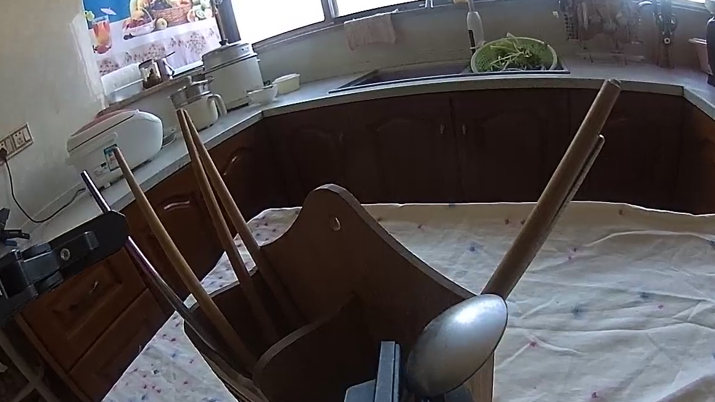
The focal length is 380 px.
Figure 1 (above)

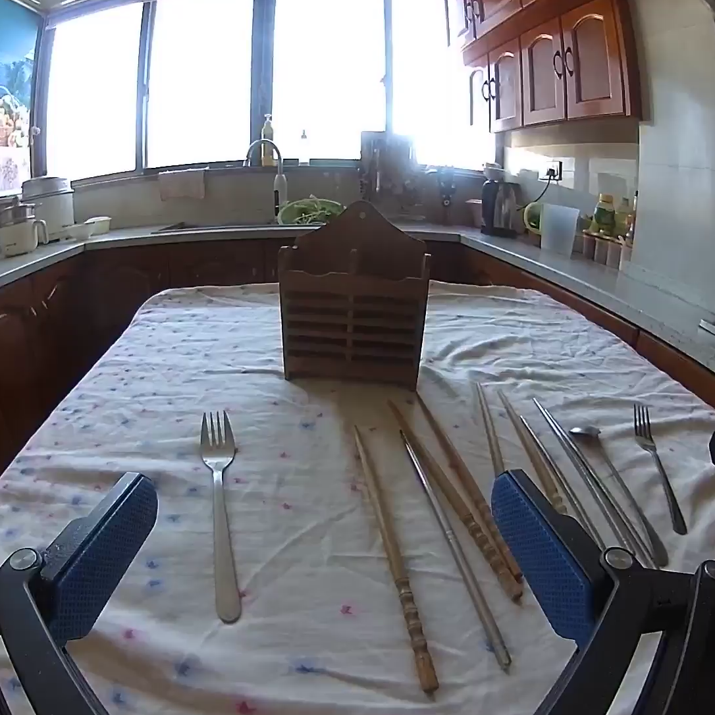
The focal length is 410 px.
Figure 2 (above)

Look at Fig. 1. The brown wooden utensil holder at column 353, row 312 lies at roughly 17.8 cm from the camera.
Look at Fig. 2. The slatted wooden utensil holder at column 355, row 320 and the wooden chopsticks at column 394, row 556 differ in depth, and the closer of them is the wooden chopsticks.
